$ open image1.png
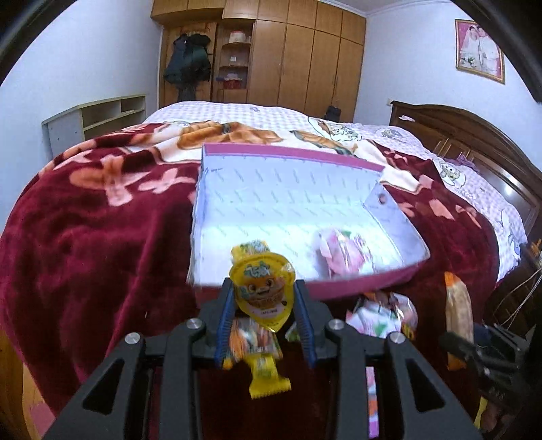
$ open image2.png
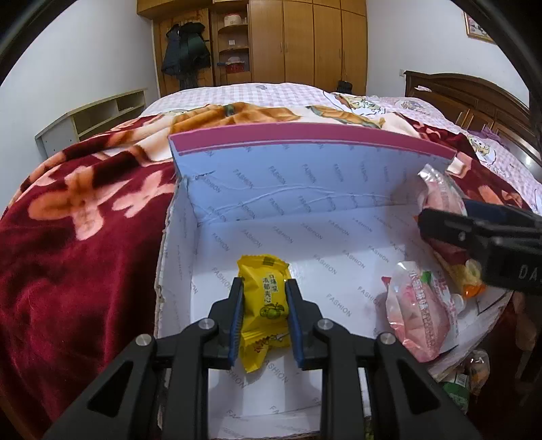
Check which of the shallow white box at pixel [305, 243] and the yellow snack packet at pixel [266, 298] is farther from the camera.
shallow white box
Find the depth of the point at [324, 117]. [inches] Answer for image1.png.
101.6
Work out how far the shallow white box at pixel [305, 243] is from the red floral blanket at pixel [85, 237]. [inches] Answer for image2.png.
9.3
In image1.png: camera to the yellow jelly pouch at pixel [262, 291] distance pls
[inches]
4.4
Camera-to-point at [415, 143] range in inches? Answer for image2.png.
5.4
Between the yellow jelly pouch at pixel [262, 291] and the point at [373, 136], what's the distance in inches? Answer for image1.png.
47.6
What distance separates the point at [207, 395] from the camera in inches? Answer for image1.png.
4.9
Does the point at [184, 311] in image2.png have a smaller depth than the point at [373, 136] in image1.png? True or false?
true
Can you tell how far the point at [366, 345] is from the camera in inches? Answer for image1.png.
2.5
